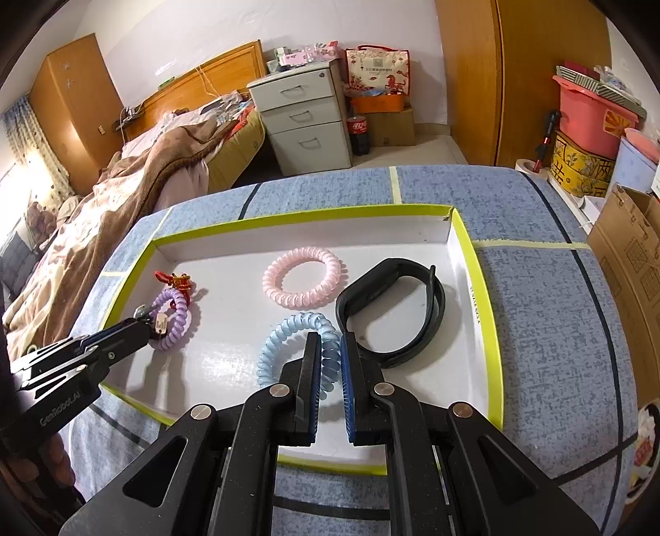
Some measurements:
the point at (456,373) observed depth (cm):
11.6
the point at (287,215) distance from lens (cm):
17.7
closest to lens, the point at (298,484) or the point at (414,405):
point at (414,405)
the point at (442,270) camera depth (cm):
15.6
larger camera distance the point at (298,184) or the point at (207,111):
point at (207,111)
real distance the point at (298,484) to the point at (207,111) (cm):
161.6
